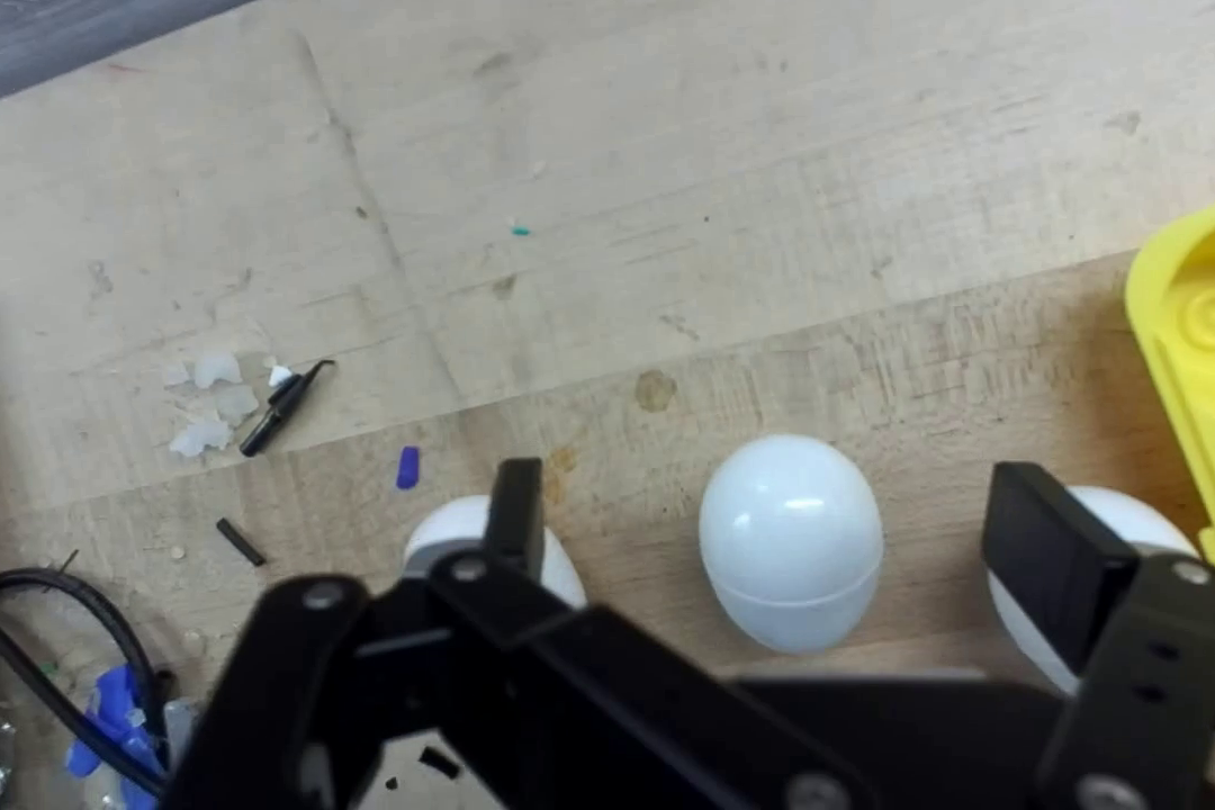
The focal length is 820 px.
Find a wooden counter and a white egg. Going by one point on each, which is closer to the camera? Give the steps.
Wooden counter: at (811, 203), depth ≈ 22.6 cm
White egg: at (791, 542), depth ≈ 18.5 cm
Depths: 18.5 < 22.6
Answer: white egg
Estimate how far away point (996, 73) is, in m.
0.213
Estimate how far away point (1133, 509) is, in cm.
19.0
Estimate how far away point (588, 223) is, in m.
0.239
